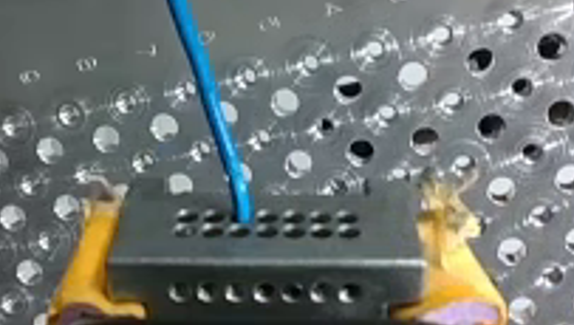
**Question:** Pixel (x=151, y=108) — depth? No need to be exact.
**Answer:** roughly 27 cm

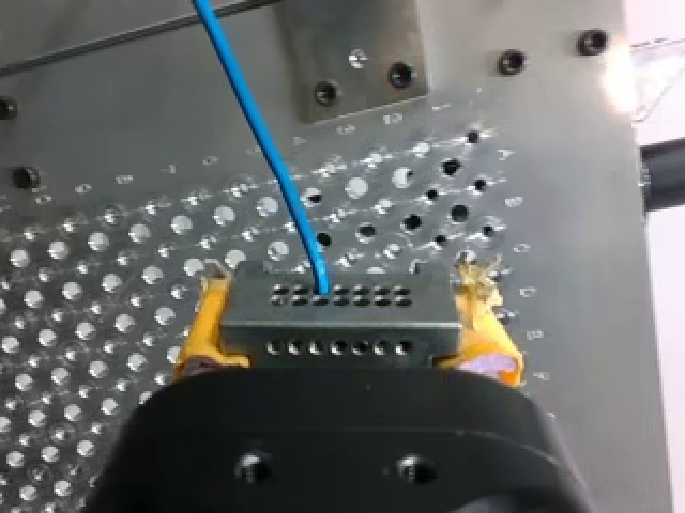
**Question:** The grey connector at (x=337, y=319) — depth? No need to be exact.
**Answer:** roughly 12 cm

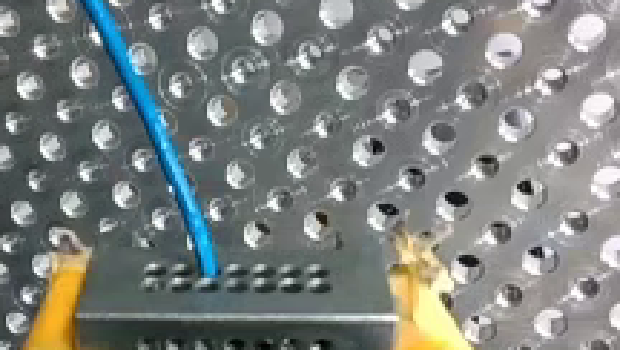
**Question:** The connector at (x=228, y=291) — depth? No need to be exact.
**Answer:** roughly 12 cm

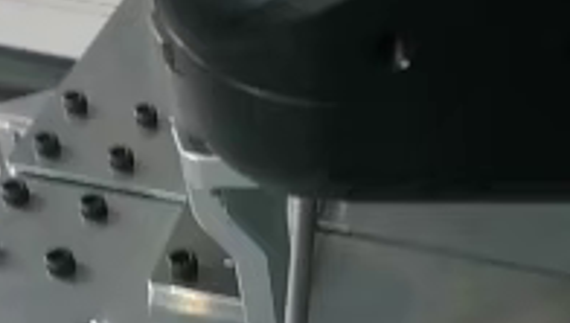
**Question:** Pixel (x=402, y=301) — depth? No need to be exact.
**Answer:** roughly 32 cm

